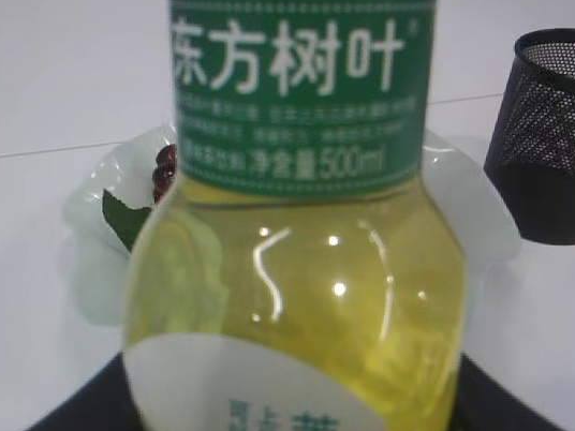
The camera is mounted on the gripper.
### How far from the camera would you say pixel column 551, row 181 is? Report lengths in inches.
11.7 in.

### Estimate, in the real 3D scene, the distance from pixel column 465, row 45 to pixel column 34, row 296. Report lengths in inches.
19.5 in.

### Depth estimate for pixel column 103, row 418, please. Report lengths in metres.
0.077 m.

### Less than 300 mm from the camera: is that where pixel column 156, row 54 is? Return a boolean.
False

